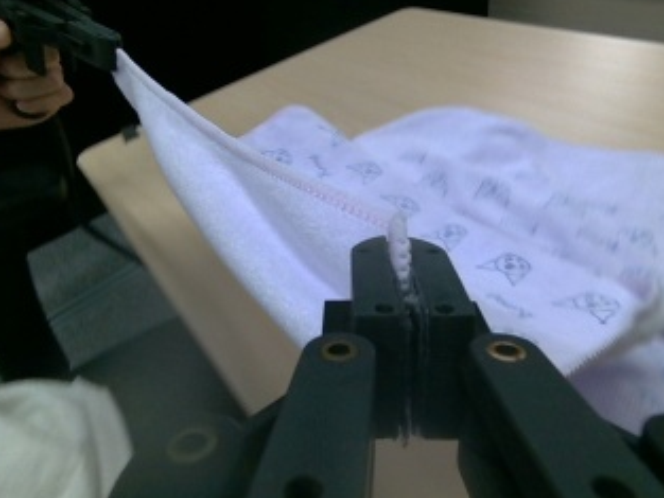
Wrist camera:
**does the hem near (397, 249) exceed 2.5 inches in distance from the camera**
yes

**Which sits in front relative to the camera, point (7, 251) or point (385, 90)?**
point (7, 251)

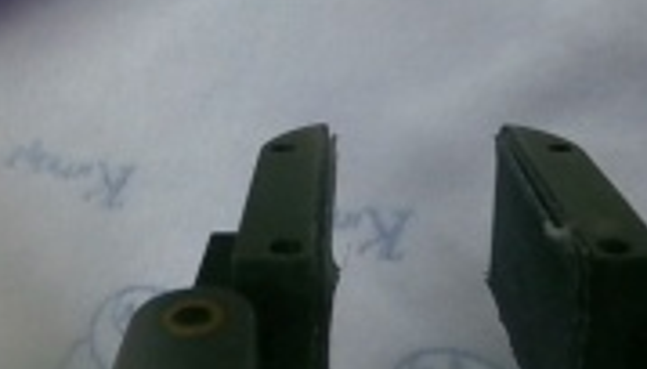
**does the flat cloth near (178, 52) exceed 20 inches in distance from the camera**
no

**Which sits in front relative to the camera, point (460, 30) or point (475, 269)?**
point (475, 269)

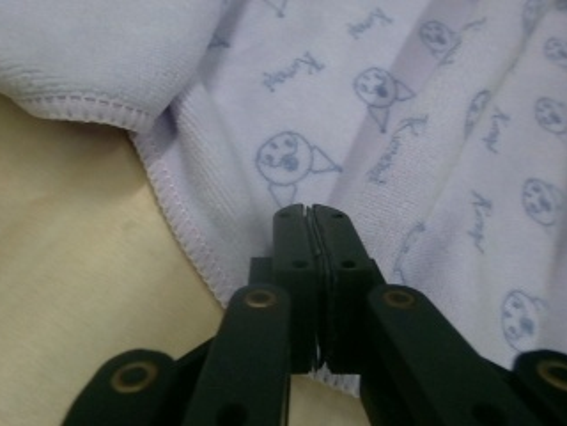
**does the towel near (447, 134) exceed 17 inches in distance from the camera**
no

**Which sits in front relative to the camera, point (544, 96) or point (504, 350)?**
point (504, 350)

